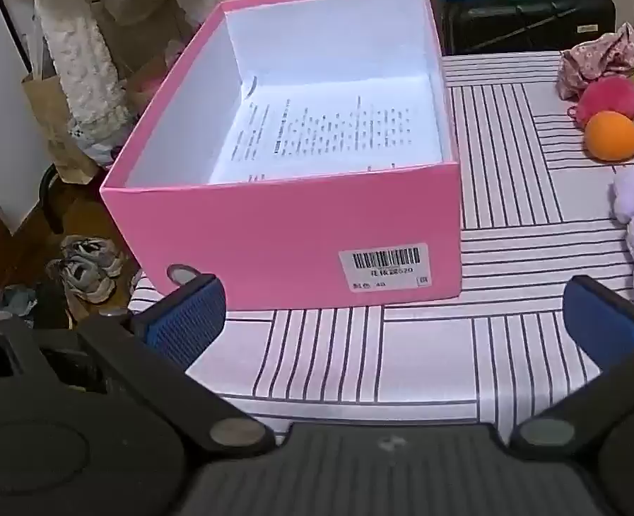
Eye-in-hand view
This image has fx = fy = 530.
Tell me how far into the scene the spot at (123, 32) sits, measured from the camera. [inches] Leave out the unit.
53.4

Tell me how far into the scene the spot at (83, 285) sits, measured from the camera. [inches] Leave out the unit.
51.4

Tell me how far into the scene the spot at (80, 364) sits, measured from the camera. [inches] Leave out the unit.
3.5

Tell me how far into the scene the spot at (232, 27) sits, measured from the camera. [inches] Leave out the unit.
19.5

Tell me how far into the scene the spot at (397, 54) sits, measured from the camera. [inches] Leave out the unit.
19.5

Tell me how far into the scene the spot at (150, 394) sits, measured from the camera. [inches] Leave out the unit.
2.9

